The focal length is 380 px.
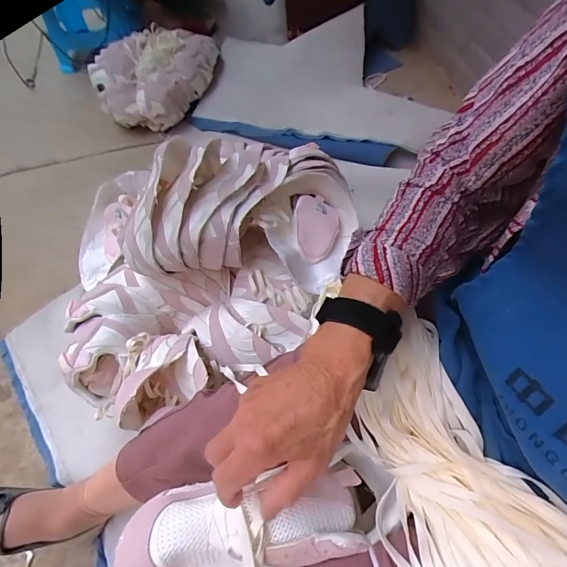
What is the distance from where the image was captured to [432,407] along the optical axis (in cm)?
32.0

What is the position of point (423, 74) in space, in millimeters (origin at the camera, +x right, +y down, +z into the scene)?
(486, -728, 1309)

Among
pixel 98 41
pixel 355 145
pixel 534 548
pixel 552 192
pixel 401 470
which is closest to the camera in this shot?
pixel 552 192

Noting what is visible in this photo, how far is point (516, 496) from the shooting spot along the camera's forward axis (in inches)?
11.11

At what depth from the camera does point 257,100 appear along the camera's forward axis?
4.494ft

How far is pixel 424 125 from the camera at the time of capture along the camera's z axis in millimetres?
1156

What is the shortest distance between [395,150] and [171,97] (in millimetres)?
679

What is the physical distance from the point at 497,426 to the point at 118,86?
1287mm

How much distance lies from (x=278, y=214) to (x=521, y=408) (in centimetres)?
49.8

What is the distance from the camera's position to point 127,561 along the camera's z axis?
0.964 feet

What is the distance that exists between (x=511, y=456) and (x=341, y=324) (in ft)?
0.586

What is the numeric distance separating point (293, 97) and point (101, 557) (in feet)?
4.418

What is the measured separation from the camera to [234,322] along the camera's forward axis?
0.615 m

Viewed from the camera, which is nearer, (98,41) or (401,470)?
(401,470)

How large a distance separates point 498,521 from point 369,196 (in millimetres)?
806

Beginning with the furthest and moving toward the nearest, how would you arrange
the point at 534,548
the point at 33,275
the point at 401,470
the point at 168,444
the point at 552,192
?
the point at 33,275 → the point at 168,444 → the point at 401,470 → the point at 534,548 → the point at 552,192

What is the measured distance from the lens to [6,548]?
1.672 ft

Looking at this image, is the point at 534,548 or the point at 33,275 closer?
the point at 534,548

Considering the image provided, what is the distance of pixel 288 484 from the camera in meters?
0.268

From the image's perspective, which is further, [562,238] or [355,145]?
[355,145]

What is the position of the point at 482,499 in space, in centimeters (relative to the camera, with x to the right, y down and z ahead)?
(15.2, 16.6, 28.8)

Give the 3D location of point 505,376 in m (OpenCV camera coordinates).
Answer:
(0.160, 0.067, 0.271)

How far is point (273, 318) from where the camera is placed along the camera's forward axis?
0.625 metres
